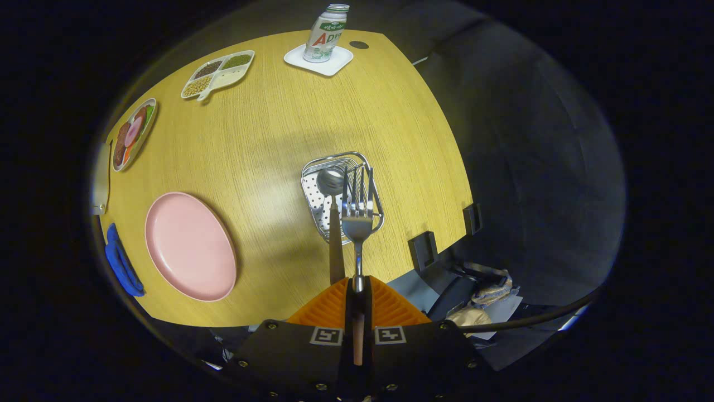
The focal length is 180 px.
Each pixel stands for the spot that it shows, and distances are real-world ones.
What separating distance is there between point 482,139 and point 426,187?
1.554 feet

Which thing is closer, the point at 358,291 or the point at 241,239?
the point at 358,291

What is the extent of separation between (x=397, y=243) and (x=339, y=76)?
0.42 metres

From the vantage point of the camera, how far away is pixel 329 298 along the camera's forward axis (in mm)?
103

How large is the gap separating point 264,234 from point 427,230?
0.31 metres

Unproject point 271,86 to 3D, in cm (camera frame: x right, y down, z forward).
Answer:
(-17.2, -26.7, 24.1)

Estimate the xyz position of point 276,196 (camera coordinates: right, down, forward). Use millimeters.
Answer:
(-128, -21, 257)

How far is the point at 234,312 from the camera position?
0.22 metres

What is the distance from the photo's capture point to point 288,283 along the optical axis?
0.854 feet

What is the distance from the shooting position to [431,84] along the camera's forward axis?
0.56m

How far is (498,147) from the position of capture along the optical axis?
517mm

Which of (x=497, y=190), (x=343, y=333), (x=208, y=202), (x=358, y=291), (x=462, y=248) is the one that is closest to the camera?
(x=343, y=333)

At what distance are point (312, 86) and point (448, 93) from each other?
0.59 meters

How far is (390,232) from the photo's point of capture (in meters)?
0.33

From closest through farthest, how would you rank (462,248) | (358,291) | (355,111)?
1. (358,291)
2. (355,111)
3. (462,248)

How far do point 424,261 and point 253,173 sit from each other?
36.5 centimetres

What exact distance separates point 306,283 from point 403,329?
0.25m

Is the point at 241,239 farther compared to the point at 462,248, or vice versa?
the point at 462,248

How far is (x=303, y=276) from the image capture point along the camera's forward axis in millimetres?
271

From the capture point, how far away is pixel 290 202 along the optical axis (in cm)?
26.4

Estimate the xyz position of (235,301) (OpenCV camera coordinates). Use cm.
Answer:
(-21.8, 18.5, 22.1)

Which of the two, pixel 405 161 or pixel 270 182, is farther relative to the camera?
pixel 405 161

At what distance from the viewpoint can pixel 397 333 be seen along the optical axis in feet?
0.20
